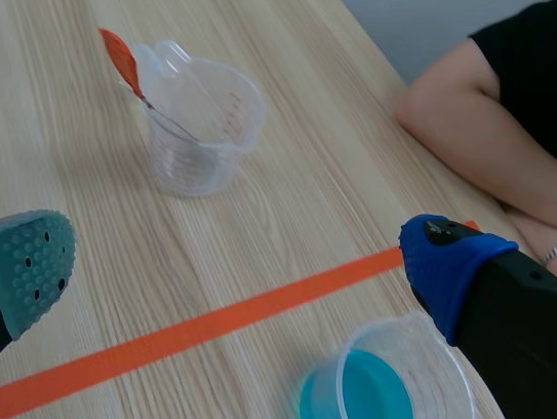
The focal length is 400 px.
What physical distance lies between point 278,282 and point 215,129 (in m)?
0.154

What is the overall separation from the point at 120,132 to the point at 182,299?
0.169 meters

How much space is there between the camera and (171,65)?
1.070 ft

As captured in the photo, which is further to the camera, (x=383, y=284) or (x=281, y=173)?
(x=281, y=173)

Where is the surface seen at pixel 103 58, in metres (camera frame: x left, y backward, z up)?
(0.180, -0.411, 0.155)

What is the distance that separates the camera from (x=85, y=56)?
40.4 cm

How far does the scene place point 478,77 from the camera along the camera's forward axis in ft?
1.507

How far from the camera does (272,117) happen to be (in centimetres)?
45.1

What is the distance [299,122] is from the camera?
1.515 ft

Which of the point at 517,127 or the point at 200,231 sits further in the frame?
the point at 517,127

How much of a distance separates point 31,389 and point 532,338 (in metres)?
0.275

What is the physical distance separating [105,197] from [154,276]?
0.263ft

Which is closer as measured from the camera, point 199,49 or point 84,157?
point 84,157

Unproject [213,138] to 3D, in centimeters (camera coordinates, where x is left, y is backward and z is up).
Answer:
(6.2, -38.8, 6.8)

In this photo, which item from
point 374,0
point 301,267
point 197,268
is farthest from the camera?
point 374,0

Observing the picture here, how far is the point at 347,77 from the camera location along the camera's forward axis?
0.544 metres

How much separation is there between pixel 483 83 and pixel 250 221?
0.317 meters

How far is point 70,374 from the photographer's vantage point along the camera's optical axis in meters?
0.252

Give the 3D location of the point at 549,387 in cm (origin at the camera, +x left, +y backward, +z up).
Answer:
(-4.7, -6.8, -3.1)

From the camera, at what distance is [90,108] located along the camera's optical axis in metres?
0.372

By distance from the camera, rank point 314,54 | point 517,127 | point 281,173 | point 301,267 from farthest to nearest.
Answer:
point 314,54 → point 517,127 → point 281,173 → point 301,267

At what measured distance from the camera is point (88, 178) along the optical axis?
0.332m

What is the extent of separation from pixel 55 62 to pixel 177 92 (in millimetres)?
147
